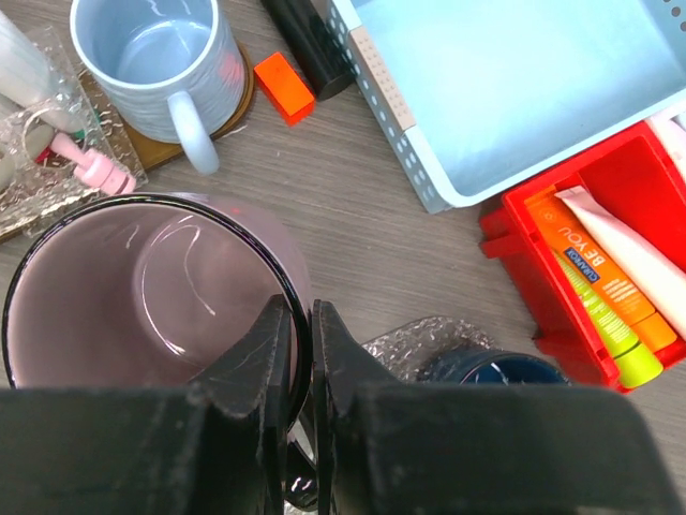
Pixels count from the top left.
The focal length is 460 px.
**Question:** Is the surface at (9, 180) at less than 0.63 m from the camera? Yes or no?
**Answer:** yes

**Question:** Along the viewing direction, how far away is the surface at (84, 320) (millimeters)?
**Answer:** roughly 148 mm

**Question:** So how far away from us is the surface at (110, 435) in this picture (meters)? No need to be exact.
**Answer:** roughly 0.03 m

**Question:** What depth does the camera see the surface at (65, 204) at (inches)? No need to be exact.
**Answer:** roughly 11 in

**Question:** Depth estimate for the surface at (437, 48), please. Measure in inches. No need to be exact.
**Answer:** roughly 16 in

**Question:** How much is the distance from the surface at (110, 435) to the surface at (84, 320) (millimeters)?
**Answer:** roughly 137 mm

